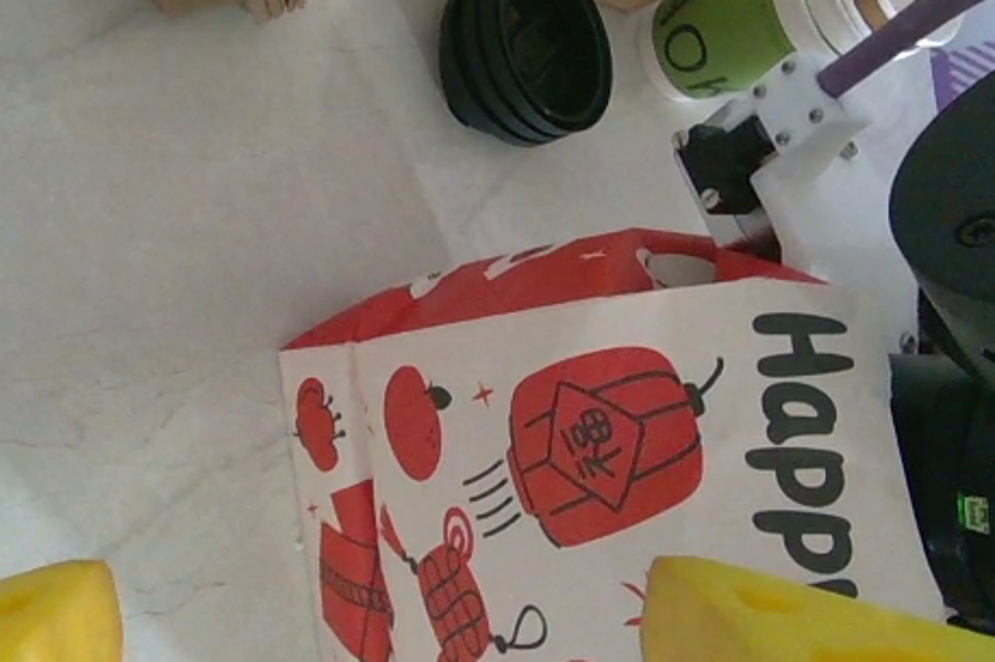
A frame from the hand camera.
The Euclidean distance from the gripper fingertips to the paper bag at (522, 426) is 13.6 cm.
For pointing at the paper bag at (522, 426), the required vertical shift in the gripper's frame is down.
